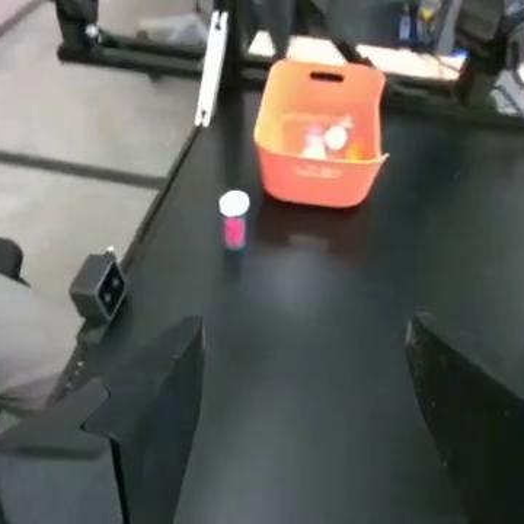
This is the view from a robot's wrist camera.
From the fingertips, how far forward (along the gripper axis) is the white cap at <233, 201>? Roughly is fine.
36 cm
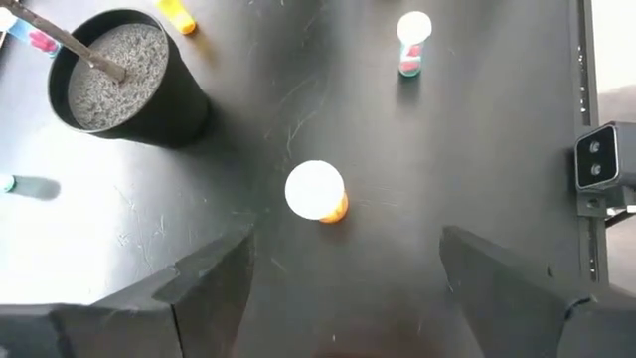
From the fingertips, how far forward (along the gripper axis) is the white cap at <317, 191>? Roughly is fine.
14 cm
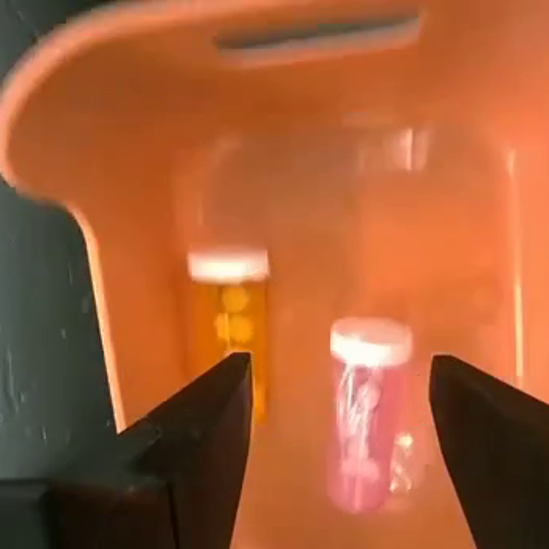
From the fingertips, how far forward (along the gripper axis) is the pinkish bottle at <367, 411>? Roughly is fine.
6 cm
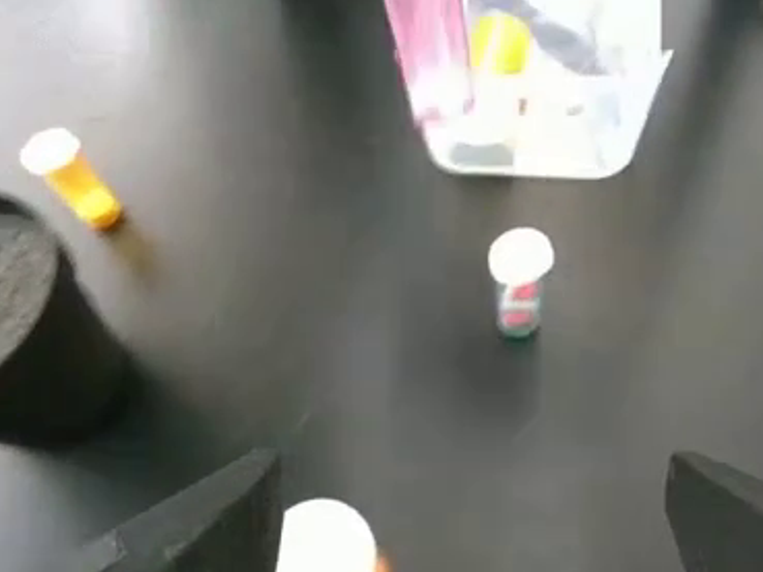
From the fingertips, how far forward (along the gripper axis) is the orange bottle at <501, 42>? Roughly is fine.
34 cm
